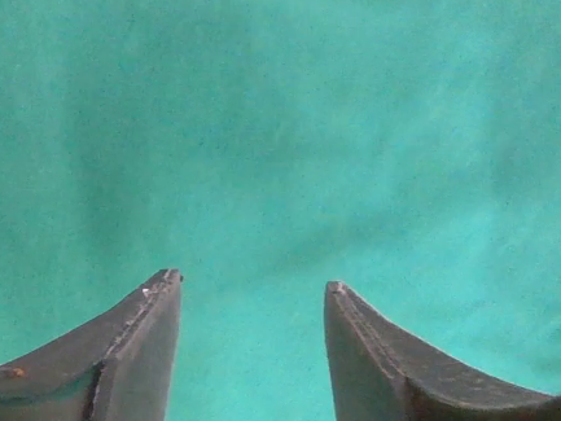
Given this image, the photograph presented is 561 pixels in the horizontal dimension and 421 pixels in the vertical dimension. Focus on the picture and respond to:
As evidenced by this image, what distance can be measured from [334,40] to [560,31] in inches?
6.68

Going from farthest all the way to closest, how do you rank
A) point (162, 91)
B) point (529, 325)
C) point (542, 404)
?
point (529, 325), point (162, 91), point (542, 404)

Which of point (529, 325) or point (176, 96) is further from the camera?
point (529, 325)

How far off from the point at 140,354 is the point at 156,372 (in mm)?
18

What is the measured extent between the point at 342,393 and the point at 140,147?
165mm

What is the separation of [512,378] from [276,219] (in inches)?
8.75

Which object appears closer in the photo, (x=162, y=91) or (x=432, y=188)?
(x=162, y=91)

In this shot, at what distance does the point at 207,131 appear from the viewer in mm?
252

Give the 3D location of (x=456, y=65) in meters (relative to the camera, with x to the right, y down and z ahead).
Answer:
(0.105, -0.087, 0.311)

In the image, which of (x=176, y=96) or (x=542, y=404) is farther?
(x=176, y=96)

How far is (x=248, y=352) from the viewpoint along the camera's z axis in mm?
274

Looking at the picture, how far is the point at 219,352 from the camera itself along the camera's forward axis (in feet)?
0.88

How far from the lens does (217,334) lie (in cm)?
26.6

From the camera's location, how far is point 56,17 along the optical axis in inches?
8.53

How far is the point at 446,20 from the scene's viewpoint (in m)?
0.30

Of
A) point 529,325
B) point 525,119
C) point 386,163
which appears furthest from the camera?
point 529,325

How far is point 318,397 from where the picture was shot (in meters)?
0.30

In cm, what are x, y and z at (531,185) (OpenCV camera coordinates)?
(16.8, -1.6, 34.8)

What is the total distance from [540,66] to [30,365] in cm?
35.5

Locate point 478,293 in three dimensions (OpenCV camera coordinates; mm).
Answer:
(131, 55, 340)

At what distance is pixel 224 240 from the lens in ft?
0.86

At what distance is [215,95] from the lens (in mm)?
251

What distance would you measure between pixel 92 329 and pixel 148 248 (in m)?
0.15
